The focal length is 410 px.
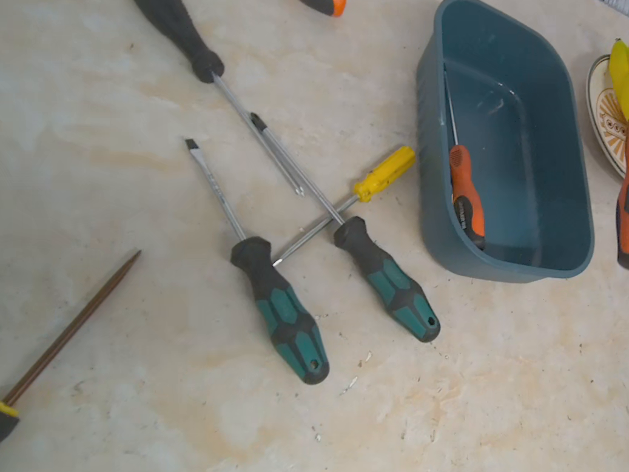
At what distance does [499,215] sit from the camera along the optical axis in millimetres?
382

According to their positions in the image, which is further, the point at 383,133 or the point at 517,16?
the point at 517,16

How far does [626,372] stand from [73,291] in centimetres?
49.0

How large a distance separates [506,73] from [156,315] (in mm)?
392

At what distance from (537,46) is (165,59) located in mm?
332

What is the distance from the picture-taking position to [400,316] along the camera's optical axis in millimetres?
300

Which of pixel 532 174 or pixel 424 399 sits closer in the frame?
pixel 424 399

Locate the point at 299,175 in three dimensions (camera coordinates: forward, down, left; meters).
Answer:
(0.338, -0.042, 0.007)

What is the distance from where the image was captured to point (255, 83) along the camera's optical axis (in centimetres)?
36.0

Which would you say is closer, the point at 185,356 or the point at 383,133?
the point at 185,356

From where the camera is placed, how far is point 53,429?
25.5 cm

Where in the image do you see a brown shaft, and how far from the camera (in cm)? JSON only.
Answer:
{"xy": [74, 327], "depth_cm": 27.1}

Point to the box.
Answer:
(506,270)

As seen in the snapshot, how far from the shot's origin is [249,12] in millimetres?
380

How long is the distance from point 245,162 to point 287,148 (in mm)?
35

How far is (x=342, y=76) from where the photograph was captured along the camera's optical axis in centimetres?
38.6

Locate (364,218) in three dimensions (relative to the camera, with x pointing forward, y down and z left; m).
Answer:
(0.345, -0.013, -0.044)

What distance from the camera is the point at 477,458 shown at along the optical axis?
29.9cm

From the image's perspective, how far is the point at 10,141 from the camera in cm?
30.1
